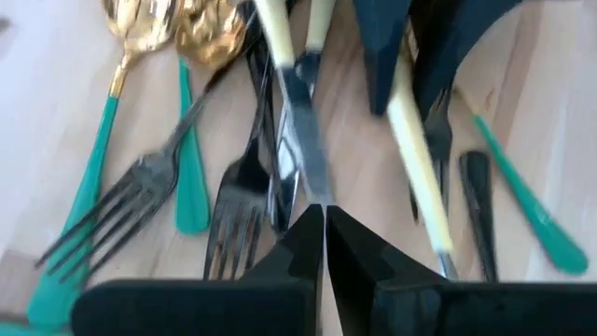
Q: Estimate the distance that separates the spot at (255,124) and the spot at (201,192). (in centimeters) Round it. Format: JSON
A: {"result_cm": 5}
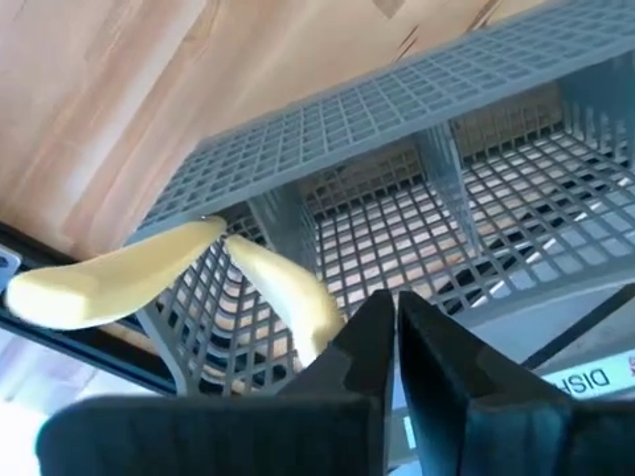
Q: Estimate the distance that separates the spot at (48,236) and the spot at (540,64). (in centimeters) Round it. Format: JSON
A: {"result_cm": 34}
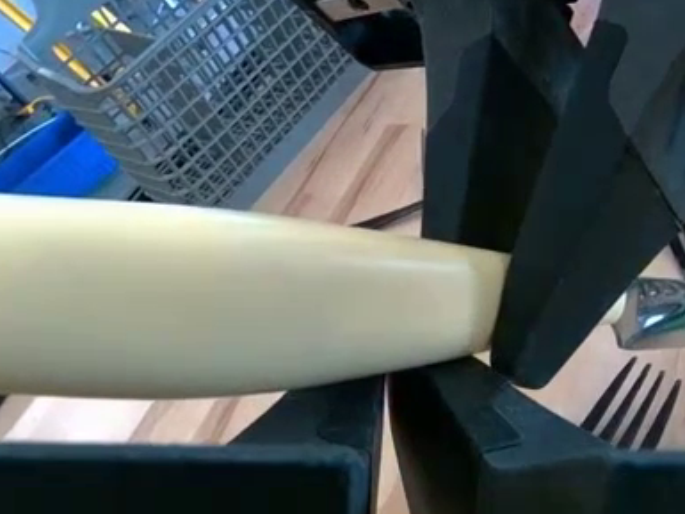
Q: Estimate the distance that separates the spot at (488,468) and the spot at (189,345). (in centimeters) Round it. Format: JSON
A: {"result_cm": 3}
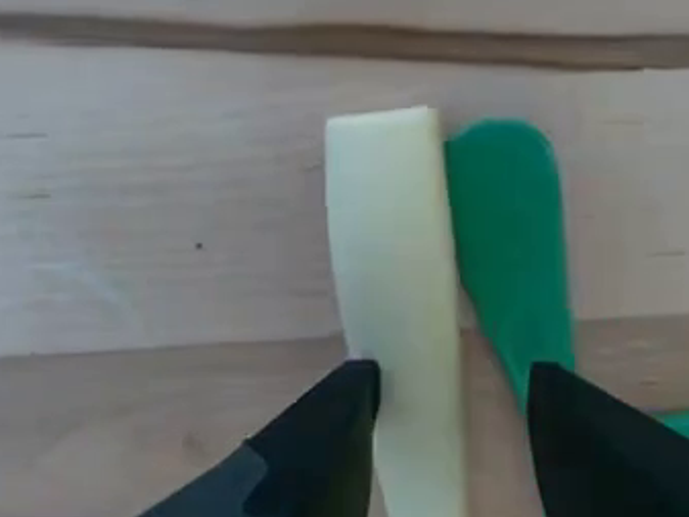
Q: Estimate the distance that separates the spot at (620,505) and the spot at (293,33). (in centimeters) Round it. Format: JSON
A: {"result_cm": 8}
